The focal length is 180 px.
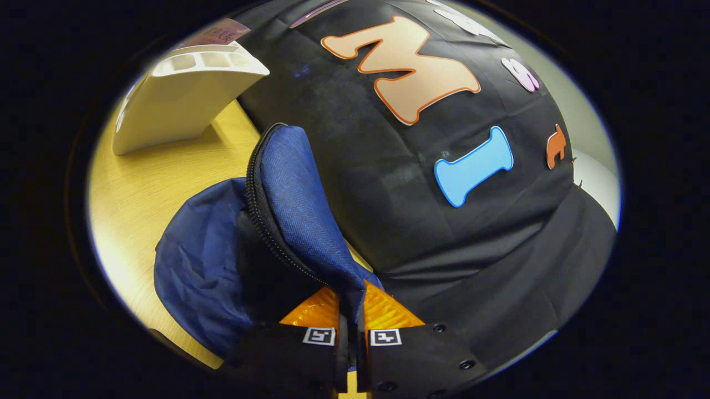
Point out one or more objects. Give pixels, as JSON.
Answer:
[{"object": "light wooden table", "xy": [161, 177]}, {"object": "bookshelf", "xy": [183, 94]}]

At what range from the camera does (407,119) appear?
0.381 m

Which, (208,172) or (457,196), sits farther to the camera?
(457,196)

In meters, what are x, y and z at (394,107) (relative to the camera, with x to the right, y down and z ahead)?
(0.096, -0.268, 0.371)

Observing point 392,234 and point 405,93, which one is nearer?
point 405,93

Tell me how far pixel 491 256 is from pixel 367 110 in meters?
0.725

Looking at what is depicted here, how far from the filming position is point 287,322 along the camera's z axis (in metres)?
0.071

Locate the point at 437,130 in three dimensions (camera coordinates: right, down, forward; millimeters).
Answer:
(209, -212, 382)

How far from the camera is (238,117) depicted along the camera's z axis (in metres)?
0.367

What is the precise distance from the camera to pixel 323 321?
7.6 cm

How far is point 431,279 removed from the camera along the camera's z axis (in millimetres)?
566

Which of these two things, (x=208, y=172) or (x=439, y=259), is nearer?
(x=208, y=172)

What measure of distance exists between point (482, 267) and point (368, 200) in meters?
0.574

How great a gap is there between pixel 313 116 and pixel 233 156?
231 millimetres

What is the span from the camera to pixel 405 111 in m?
0.372

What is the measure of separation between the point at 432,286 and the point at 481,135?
0.629 meters

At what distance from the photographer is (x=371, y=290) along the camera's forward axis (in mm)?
115

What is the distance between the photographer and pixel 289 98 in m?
0.379
